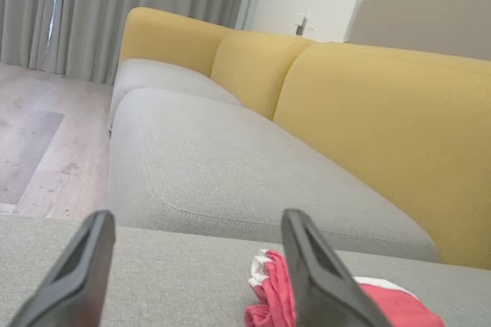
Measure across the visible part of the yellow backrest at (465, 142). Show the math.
Real size ≈ 40.5 cm
Endpoints: (440, 252), (485, 61)
Size in pixels = √((485 − 440)² + (252 − 61)²) = 196 px
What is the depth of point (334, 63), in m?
1.353
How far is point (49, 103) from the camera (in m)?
2.447
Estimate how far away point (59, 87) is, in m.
2.997
